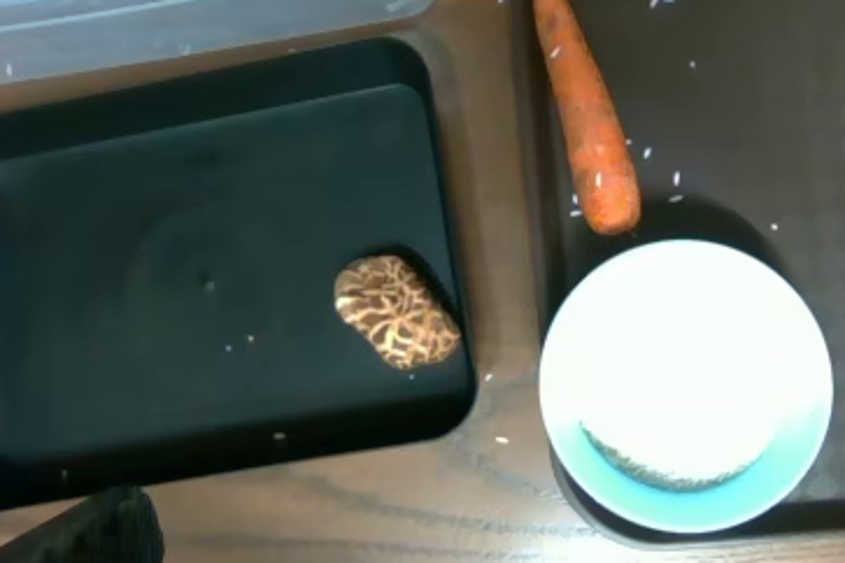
deeper object, the black tray near (131, 226) vs the small light-blue bowl near (680, 287)	black tray
distance between the carrot near (601, 168) and the black tray near (131, 226) (inches)	10
camera-to-carrot near (601, 168) distance (inches)	14
the small light-blue bowl near (680, 287) width across (inches)	5
